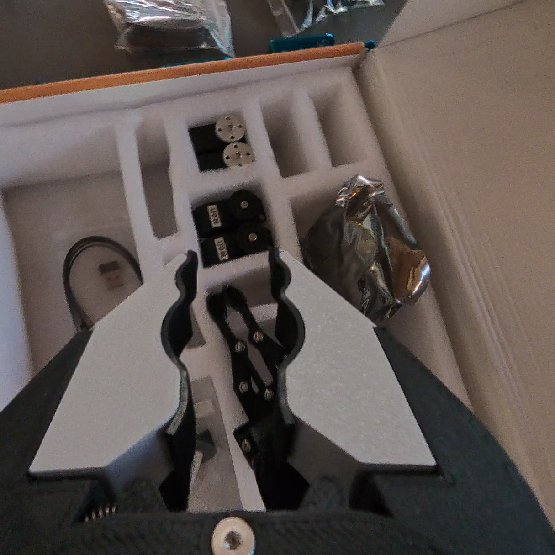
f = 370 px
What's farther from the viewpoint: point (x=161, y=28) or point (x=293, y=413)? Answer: Point (x=161, y=28).
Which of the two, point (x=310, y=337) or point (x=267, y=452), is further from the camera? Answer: Point (x=267, y=452).
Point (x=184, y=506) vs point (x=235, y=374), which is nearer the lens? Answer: Point (x=235, y=374).
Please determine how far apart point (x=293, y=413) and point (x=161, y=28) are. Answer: 0.351 meters.
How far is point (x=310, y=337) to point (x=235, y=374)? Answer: 0.127 meters.
